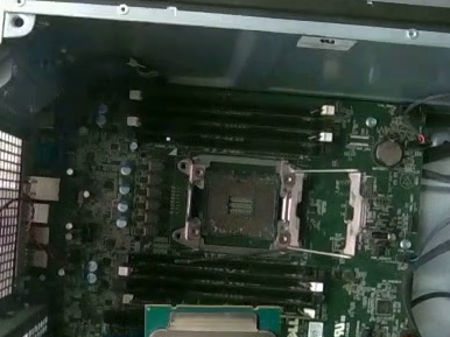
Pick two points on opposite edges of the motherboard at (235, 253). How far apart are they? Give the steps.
Real size ≈ 30.0 cm
Opposite edges: (36, 251), (412, 256)
Size in the image = √((412 − 36)² + (256 − 251)²) = 376 px
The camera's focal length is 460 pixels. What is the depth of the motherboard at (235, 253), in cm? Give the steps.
Depth = focal length × real size ÷ size in the image = 460 × 30.0 ÷ 376 = 36.7 cm
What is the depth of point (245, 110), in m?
0.37
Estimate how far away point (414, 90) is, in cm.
33.6
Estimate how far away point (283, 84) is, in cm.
35.0
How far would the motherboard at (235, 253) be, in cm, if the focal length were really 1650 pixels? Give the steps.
Depth = focal length × real size ÷ size in the image = 1650 × 30.0 ÷ 376 = 131.6 cm
